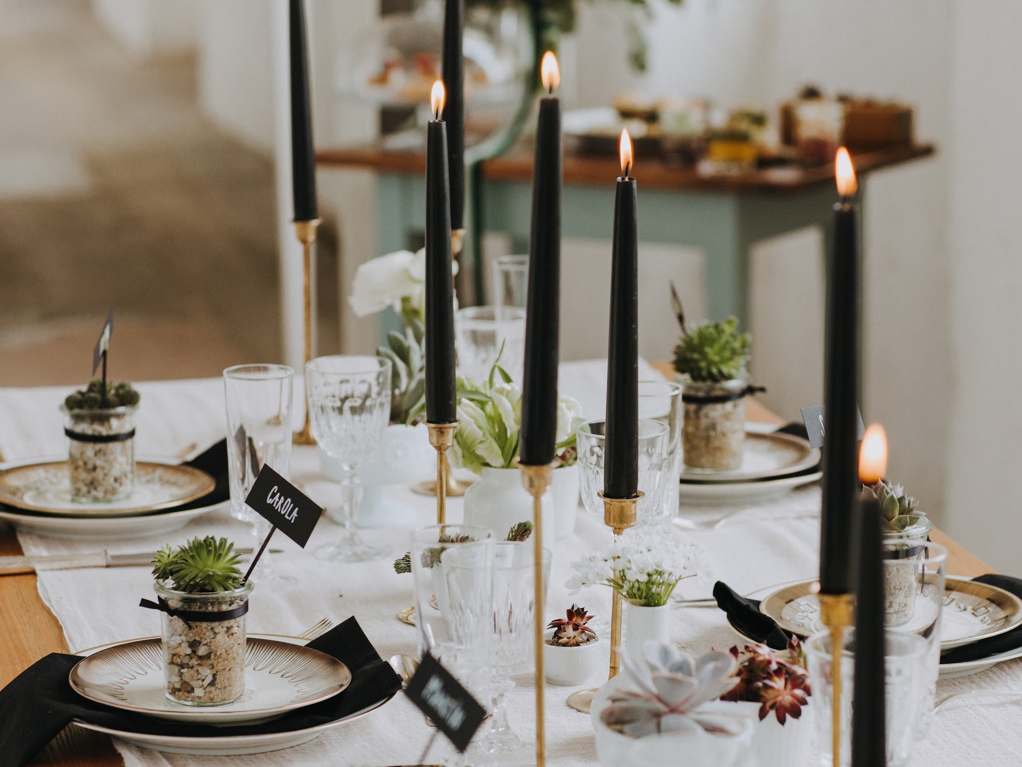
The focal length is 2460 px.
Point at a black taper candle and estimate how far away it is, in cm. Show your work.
Location: (839, 395)
Endpoints: (835, 593), (844, 150)
Apparent size = sqrt((844 - 835)^2 + (593 - 150)^2) = 443 px
True size ≈ 24.7 cm
Distance = focal length * true size / apparent size = 2460 * 24.7 / 443 = 137.2 cm
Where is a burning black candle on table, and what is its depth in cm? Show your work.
Location: (542, 283)
Endpoints: (537, 464), (551, 53)
Apparent size = sqrt((551 - 537)^2 + (464 - 53)^2) = 411 px
True size ≈ 24.8 cm
Distance = focal length * true size / apparent size = 2460 * 24.8 / 411 = 148.4 cm
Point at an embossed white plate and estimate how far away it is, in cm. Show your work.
Location: (262, 681)
Endpoints: (70, 681), (349, 681)
Apparent size = 349 - 70 = 279 px
True size ≈ 19.9 cm
Distance = focal length * true size / apparent size = 2460 * 19.9 / 279 = 175.5 cm
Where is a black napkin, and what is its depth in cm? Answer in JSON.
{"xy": [59, 708], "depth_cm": 165.8}
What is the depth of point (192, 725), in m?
1.671
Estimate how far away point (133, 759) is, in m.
1.661
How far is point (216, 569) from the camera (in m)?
1.693
